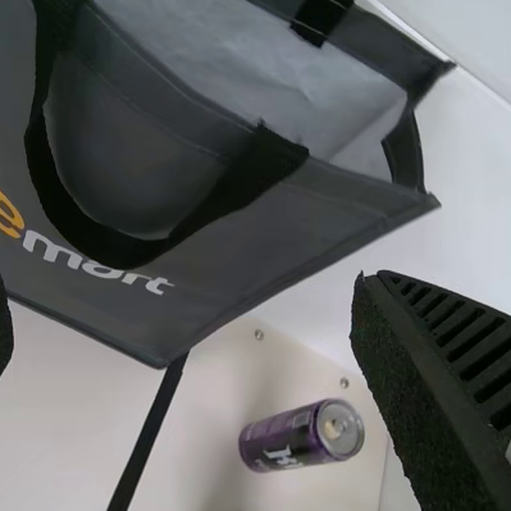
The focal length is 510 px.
> Estimate the purple can at [323, 432]'s real width, not how big it looks in the image. Use centimeters.
5.3 cm.
> Pick the nearer of the black handle strap at [328, 3] and the bag at [158, 147].
The bag.
> Estimate the camera's range to the purple can at [323, 432]. Use centimeters.
46.1 cm.
